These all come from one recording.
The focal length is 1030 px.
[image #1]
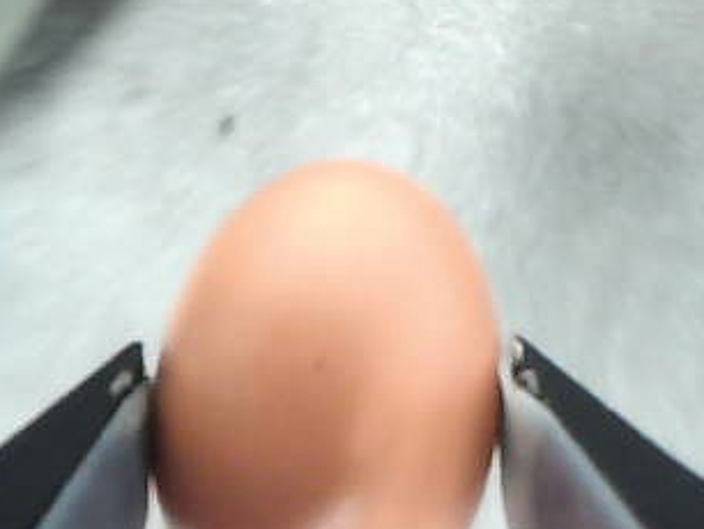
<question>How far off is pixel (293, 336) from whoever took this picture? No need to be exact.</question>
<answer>0.11 metres</answer>
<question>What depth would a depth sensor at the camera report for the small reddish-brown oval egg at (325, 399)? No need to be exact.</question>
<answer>0.11 metres</answer>
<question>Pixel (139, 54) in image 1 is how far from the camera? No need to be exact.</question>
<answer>0.25 metres</answer>
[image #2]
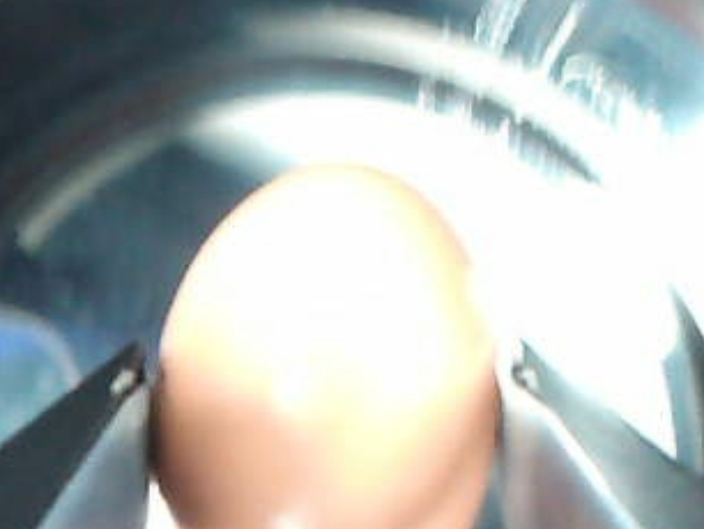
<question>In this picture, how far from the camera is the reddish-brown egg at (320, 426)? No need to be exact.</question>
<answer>0.11 metres</answer>
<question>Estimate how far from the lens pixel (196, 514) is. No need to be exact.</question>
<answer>0.11 metres</answer>
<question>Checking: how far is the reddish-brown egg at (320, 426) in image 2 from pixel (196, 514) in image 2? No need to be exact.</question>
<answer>0.02 metres</answer>
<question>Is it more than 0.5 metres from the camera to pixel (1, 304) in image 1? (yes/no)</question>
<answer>no</answer>
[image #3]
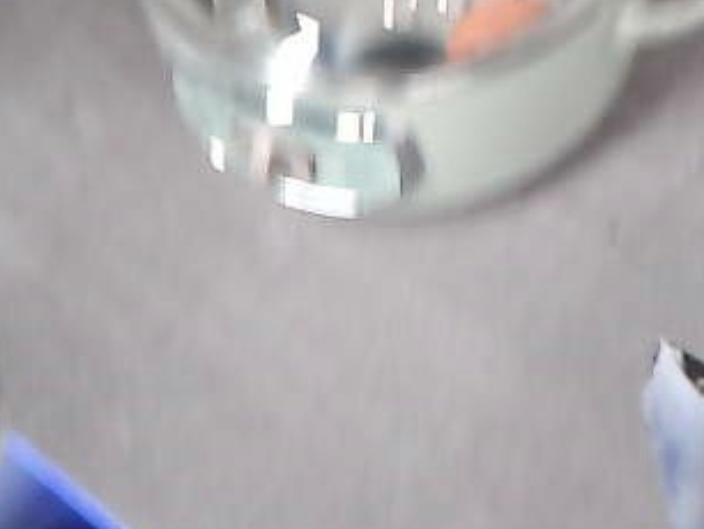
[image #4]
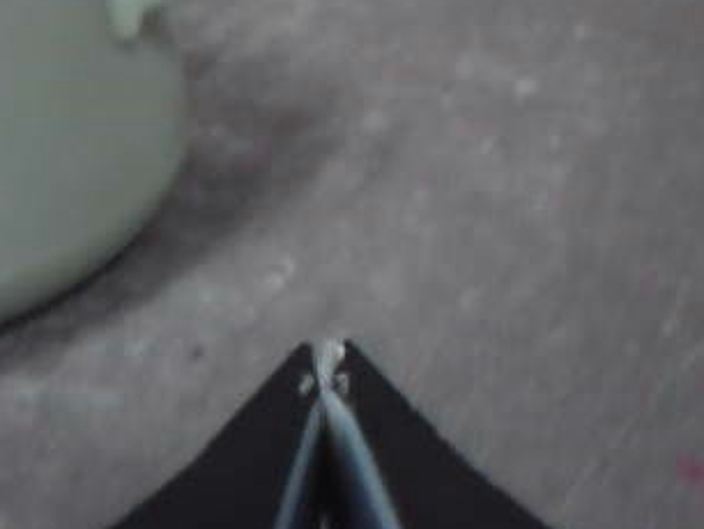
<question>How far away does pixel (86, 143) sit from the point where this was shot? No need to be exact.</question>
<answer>0.33 metres</answer>
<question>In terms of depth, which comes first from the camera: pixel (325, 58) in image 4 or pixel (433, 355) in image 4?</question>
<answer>pixel (433, 355) in image 4</answer>
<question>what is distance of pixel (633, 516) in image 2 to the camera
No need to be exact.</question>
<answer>0.09 metres</answer>
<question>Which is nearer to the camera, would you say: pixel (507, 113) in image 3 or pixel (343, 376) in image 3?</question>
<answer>pixel (507, 113) in image 3</answer>
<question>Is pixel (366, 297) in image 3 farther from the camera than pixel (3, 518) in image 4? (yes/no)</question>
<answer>yes</answer>
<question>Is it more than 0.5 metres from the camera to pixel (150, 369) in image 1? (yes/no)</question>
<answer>no</answer>
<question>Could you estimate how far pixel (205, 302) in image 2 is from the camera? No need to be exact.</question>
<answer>0.12 metres</answer>
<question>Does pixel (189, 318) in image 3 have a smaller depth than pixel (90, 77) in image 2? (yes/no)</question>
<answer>no</answer>
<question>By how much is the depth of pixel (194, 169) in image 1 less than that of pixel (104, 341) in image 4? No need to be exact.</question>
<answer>0.11 metres</answer>
